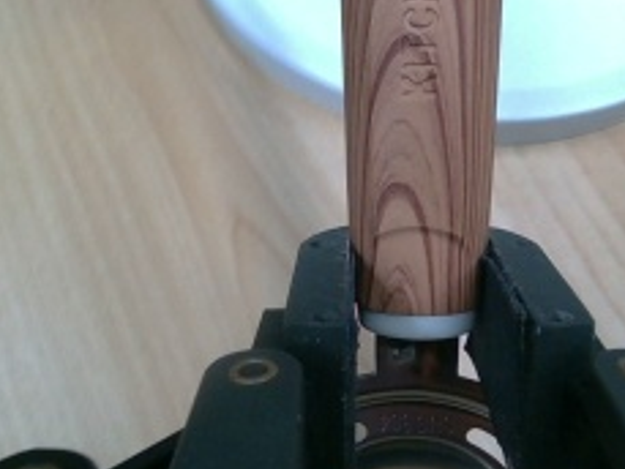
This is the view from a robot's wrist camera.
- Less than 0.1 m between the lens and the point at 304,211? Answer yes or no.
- No.
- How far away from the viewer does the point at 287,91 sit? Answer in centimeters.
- That's 19.3 cm.
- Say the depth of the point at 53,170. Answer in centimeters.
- It's roughly 18.9 cm from the lens.
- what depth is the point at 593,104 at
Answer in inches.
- Maybe 6.6 in.
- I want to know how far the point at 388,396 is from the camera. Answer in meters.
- The camera is 0.092 m from the point at 388,396.
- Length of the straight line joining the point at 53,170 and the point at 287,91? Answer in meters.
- About 0.075 m apart.
